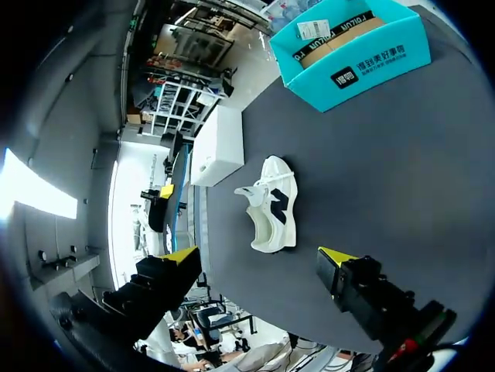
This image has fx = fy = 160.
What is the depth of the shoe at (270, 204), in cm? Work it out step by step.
Actual size ≈ 21.2 cm
Edge pixels: (261, 175), (284, 247)
Size in pixels = sqrt((284 - 261)^2 + (247 - 175)^2) = 76 px
Depth = focal length * actual size / size in pixels = 160 * 21.2 / 76 = 44.6 cm
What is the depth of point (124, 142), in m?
3.59
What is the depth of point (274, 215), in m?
0.42
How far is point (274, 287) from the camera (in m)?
0.49
